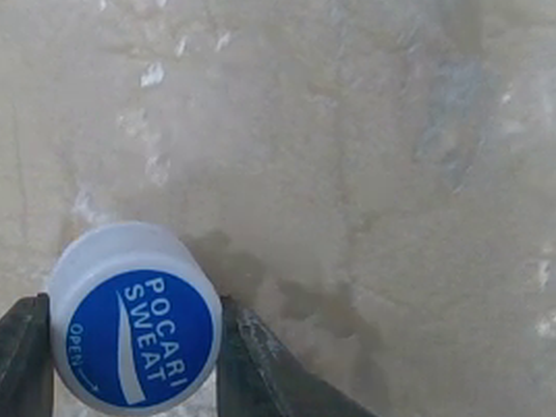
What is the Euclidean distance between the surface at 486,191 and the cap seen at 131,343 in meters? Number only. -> 0.073
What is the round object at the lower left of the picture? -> A bottle cap
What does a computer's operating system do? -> It manages the computer's hardware and lets other programs run.
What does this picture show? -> A white and blue Pocari Sweat cap is held between dark gripper fingers above a glossy, stained beige surface.
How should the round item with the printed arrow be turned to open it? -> Twist it in the arrow's direction
